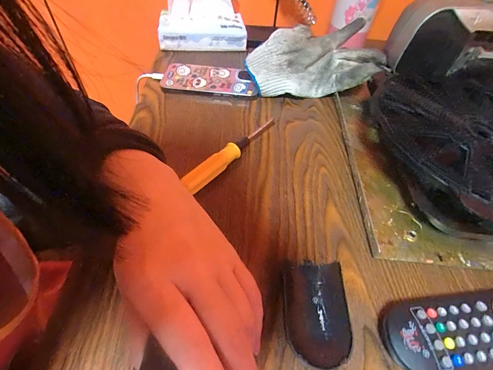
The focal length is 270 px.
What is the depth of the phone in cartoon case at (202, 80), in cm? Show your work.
Edge pixels: (163, 76), (256, 86)
Physical size ≈ 14.5 cm
Apparent size = √((256 - 163)² + (86 - 76)²) = 94 px
Distance = focal length × physical size / apparent size = 270 × 14.5 / 94 = 41.6 cm
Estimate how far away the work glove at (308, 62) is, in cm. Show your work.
Edge pixels: (248, 74), (382, 52)
Physical size ≈ 20.0 cm
Apparent size = √((382 - 248)² + (74 - 52)²) = 136 px
Distance = focal length × physical size / apparent size = 270 × 20.0 / 136 = 39.7 cm
